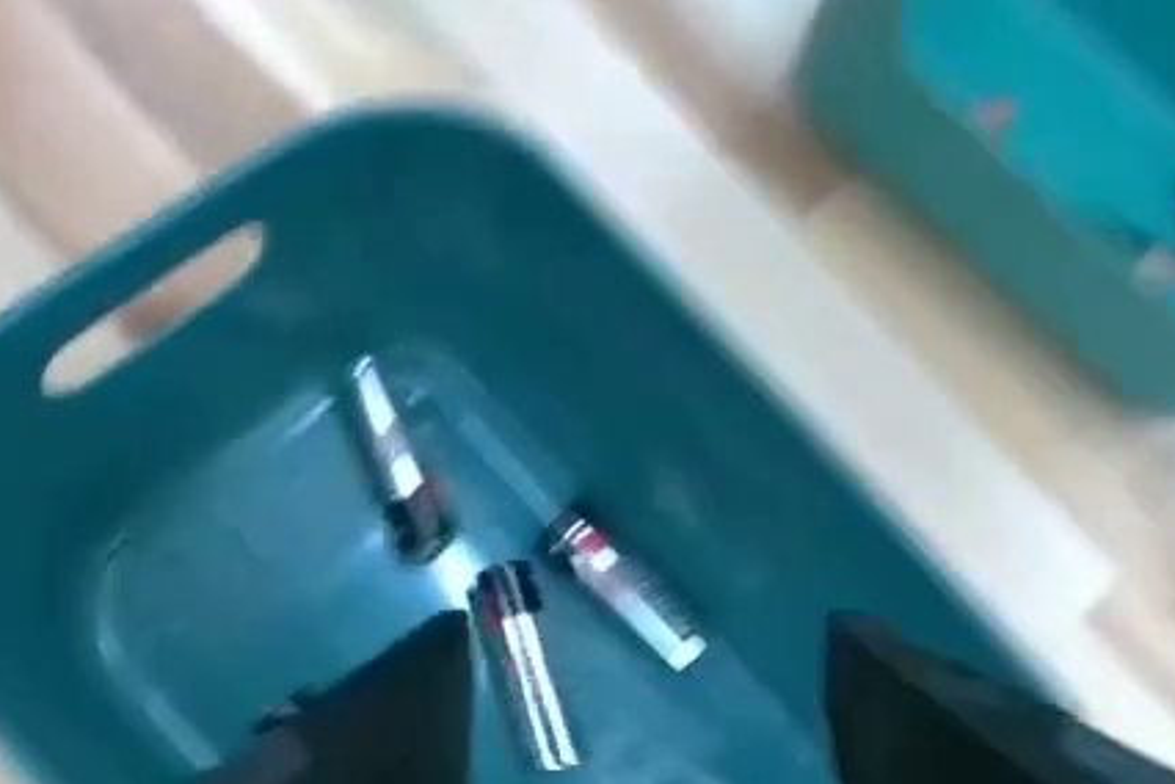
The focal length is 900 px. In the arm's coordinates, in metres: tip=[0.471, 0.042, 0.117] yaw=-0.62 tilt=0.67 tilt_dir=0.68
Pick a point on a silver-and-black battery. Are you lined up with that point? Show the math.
Silver-and-black battery: pixel (508, 600)
Spot straight below the gripper: (503, 705)
Gap right in the picture ≈ 0.001 m
Gap up in the picture ≈ 0.026 m
Picture right, in the arm's axes = (cos(yaw), sin(yaw)) = (cos(-0.62), sin(-0.62)) = (0.814, -0.581)
Picture up, in the arm's axes = (-sin(yaw), cos(yaw)) = (0.581, 0.814)
Move = gap right * picture right + gap up * picture up = 0.001 * (0.814, -0.581) + 0.026 * (0.581, 0.814) = (0.016, 0.021) m
Target = tip + move = (0.471, 0.042) + (0.016, 0.021) = (0.487, 0.063) m
Distance to move = sqrt(0.016^2 + 0.021^2) = 0.026 m
Lined up (within 0.02 m)? 0.026 >= 0.02, so no
